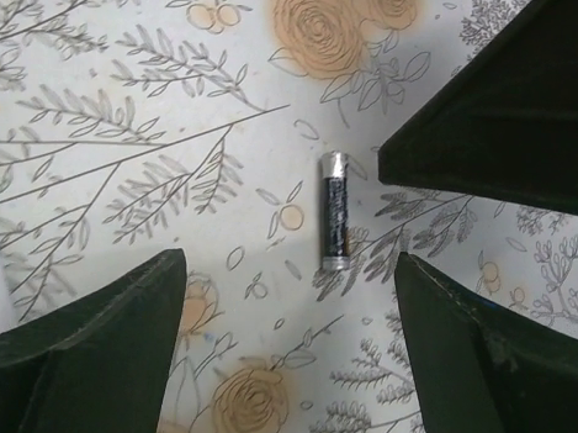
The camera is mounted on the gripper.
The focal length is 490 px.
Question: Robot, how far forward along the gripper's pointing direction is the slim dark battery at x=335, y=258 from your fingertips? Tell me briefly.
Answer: 0.6 in.

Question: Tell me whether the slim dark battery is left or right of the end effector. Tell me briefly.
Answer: The answer is right.

